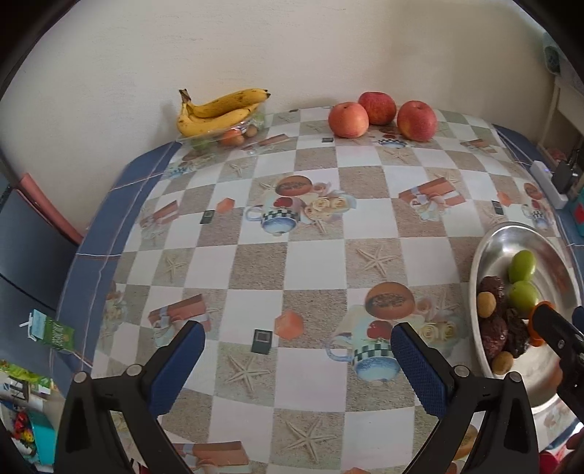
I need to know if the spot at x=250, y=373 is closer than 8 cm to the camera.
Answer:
no
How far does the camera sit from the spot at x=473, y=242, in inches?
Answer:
approximately 8.4 in
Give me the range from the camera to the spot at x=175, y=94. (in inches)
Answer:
approximately 15.4 in
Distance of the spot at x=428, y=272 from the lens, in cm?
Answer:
approximately 21.1 cm
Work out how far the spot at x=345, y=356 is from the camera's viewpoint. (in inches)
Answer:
approximately 7.4 in
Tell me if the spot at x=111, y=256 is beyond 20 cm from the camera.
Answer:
yes
